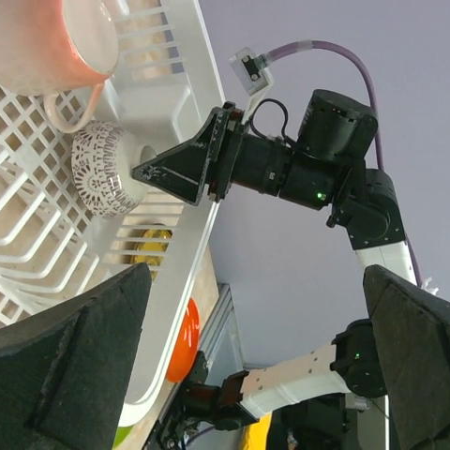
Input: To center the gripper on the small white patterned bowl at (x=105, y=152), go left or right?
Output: Left
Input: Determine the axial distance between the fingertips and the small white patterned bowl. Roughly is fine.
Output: 223 mm
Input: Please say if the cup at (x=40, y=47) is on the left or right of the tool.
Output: Left
